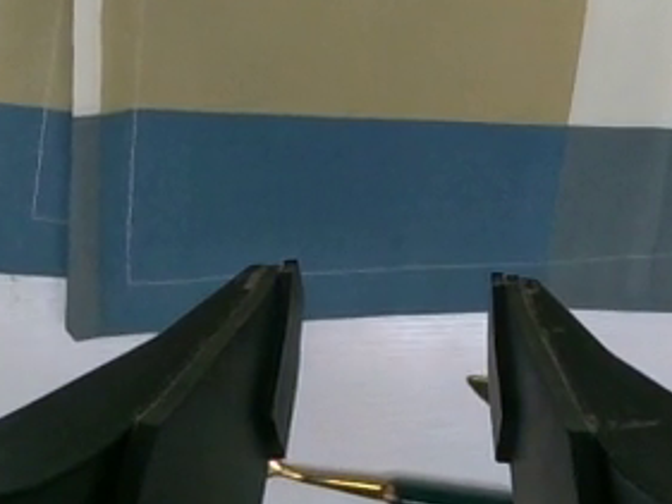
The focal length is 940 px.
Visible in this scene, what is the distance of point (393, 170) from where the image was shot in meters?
0.351

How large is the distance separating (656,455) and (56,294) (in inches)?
11.14

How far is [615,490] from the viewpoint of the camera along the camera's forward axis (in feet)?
0.223

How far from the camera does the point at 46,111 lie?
30.7 centimetres

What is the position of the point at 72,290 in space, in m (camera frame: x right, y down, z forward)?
(-0.089, 0.013, 0.332)

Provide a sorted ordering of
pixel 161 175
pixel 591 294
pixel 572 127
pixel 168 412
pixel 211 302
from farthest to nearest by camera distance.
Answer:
pixel 591 294, pixel 572 127, pixel 161 175, pixel 211 302, pixel 168 412

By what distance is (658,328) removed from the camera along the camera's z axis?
42.0 cm

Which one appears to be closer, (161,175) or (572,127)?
(161,175)

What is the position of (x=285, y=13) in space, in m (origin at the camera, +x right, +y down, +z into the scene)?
(-0.017, -0.081, 0.317)

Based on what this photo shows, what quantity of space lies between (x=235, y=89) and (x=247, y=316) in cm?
20.7

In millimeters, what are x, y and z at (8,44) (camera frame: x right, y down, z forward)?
(-101, -65, 297)

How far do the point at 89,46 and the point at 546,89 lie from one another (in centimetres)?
16.9

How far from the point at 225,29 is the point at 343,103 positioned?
50 mm

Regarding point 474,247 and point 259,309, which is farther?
point 474,247

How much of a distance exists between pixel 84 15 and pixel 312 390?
166 millimetres

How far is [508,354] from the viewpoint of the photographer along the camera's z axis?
136 millimetres

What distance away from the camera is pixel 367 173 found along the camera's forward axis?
34.8 centimetres

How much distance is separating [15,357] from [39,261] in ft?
0.119

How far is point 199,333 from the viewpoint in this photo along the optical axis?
0.383ft

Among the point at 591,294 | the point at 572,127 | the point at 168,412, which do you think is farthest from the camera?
the point at 591,294

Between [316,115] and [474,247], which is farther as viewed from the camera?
[474,247]

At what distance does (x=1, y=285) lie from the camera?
326 mm

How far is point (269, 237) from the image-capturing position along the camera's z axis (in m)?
0.347
